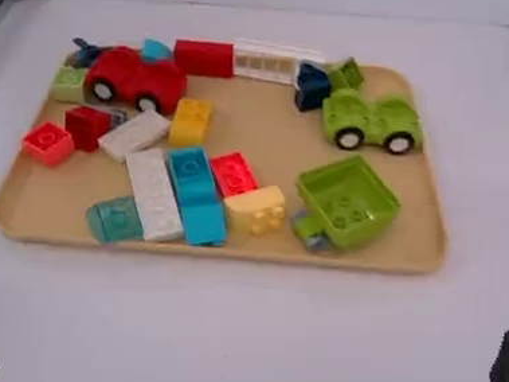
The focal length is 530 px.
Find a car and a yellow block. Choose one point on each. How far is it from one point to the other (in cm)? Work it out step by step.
Car: pixel (121, 75), depth: about 52.4 cm
Yellow block: pixel (255, 211), depth: about 41.8 cm
Difference across the image: about 18.2 cm
Depth difference = 52.4 - 41.8 = 10.6 cm
Total distance = sqrt(difference across the image^2 + depth difference^2) = sqrt(18.2^2 + 10.6^2) = 21.1 cm
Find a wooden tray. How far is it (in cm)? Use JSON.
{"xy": [43, 203], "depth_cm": 45.2}
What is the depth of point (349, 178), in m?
0.448
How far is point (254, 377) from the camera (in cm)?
36.2
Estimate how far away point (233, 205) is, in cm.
42.1
